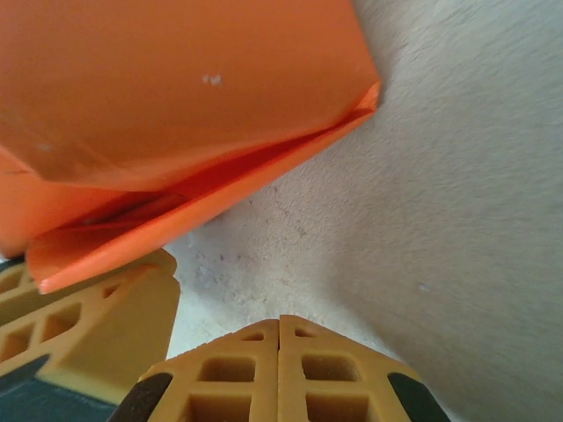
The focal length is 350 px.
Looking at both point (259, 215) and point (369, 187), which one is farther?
point (259, 215)

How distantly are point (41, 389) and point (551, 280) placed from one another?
4.37 inches

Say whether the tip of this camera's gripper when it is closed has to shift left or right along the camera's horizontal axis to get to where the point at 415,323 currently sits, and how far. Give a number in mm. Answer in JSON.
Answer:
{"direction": "right", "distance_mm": 32}

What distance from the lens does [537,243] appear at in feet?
0.199

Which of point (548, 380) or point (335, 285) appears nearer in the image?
point (548, 380)

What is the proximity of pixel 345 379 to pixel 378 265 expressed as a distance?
0.028 meters

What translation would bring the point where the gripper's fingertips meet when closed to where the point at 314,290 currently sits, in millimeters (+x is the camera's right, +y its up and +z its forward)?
(10, 9, 13)

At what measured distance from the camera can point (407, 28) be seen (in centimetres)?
7.0

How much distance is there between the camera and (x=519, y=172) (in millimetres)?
60

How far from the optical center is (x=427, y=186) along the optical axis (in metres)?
0.073

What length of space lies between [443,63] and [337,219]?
45 mm

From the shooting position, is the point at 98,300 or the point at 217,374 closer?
the point at 217,374

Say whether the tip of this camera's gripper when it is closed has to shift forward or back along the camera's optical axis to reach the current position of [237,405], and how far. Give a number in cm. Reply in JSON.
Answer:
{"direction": "back", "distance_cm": 3.4}

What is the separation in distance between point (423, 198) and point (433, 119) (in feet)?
0.054

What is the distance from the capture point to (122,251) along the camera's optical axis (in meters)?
0.083

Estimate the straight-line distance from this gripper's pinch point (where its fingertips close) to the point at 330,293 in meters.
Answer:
0.019

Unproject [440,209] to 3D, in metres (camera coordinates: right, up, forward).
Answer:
(0.034, 0.000, 0.072)

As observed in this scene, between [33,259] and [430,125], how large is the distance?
0.112 m

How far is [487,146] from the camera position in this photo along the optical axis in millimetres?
63

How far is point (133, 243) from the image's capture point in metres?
0.081

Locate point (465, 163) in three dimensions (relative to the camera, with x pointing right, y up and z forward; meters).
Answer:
(0.036, 0.009, 0.067)

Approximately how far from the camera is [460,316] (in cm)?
7.4

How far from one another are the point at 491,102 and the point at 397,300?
4.9 centimetres

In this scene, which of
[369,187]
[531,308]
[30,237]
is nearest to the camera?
[531,308]

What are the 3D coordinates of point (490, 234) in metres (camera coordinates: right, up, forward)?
(0.040, -0.005, 0.066)

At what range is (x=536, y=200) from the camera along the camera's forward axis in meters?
0.059

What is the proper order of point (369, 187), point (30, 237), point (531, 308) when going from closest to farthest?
point (531, 308), point (369, 187), point (30, 237)
